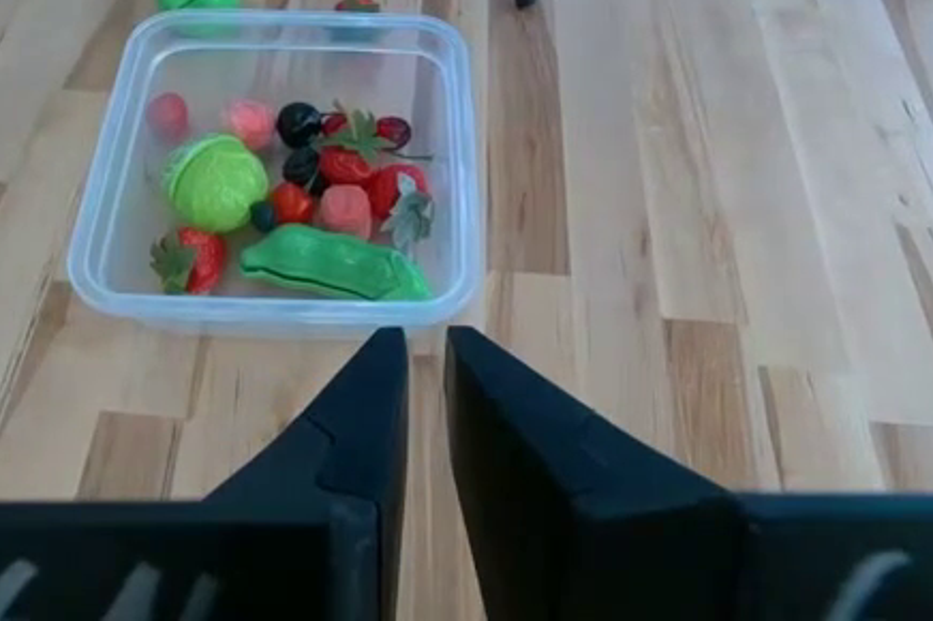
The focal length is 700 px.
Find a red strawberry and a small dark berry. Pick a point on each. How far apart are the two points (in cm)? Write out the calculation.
Red strawberry: pixel (191, 249), depth ≈ 33.4 cm
Small dark berry: pixel (262, 210), depth ≈ 34.2 cm
Gap across the image ≈ 3.8 cm
Depth gap = 34.2 − 33.4 = 0.8 cm
Total distance = √(gap across the image² + depth gap²) = √(3.8² + 0.8²) = 3.9 cm
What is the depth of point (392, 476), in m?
0.073
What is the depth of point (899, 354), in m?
0.335
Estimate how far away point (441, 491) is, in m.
0.301
